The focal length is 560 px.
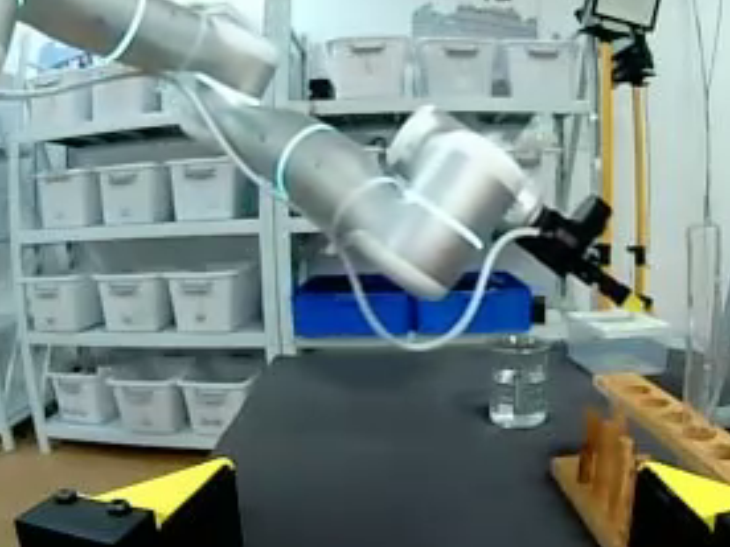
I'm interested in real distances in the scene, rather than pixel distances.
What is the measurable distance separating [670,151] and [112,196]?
8.300ft

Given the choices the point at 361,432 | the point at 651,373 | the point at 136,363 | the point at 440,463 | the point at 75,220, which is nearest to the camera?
the point at 440,463

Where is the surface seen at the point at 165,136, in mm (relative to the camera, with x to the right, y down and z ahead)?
(-921, -617, 2381)

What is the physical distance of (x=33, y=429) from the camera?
2.363m

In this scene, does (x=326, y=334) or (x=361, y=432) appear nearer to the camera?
(x=361, y=432)

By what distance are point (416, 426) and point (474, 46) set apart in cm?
171.2

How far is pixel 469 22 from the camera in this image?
7.798ft

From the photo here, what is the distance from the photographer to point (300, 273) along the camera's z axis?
8.137ft

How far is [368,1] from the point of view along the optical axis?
2.397m

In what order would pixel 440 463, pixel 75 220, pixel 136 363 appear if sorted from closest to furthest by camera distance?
pixel 440 463, pixel 75 220, pixel 136 363

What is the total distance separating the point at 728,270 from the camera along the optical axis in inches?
95.09

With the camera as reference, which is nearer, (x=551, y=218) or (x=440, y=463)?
(x=440, y=463)

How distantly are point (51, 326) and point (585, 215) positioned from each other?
2.167 meters

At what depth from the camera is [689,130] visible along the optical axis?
2.362m

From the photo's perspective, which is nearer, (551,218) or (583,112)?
(551,218)

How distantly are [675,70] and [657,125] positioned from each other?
1.077ft

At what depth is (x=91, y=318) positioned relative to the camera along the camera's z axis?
2180 mm

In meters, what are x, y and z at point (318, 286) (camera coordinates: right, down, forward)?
(-0.189, 0.053, 2.267)

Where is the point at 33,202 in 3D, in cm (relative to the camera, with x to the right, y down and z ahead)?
(-160.8, -33.5, 232.9)

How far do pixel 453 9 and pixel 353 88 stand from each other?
2.783 ft

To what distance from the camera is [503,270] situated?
2.481 m

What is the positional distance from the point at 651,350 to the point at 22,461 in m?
2.426

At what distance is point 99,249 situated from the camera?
8.411 ft
